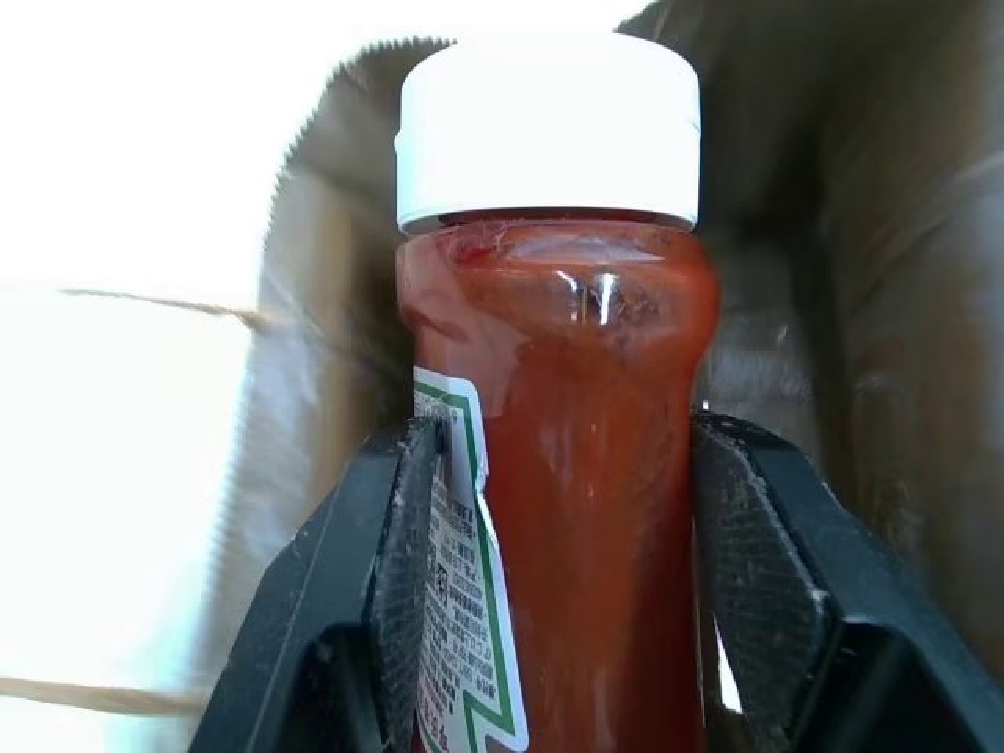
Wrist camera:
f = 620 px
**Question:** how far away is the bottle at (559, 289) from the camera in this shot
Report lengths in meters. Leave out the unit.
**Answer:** 0.081

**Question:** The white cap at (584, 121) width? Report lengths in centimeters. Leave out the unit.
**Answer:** 2.2

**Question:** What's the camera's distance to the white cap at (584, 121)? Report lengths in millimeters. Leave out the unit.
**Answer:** 79

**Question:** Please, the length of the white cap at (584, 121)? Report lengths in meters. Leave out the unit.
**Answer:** 0.045

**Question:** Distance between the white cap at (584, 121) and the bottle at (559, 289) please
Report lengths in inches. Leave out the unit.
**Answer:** 0.9

